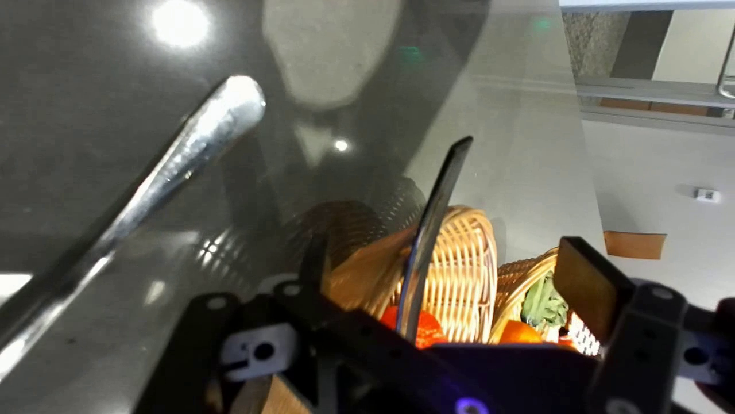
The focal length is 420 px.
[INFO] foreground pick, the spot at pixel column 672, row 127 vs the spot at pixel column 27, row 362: The spot at pixel column 27, row 362.
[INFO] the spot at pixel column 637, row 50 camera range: 4147 millimetres.
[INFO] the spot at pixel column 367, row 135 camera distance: 222 millimetres.
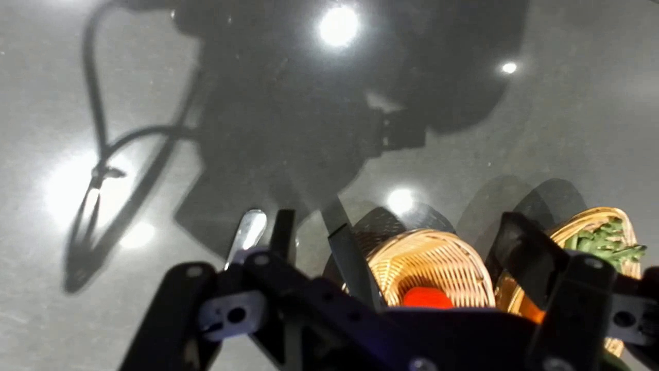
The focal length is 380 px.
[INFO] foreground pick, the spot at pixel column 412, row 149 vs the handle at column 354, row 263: The handle at column 354, row 263.
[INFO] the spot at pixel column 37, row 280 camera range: 244 millimetres.
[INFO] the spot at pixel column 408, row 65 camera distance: 318 millimetres.
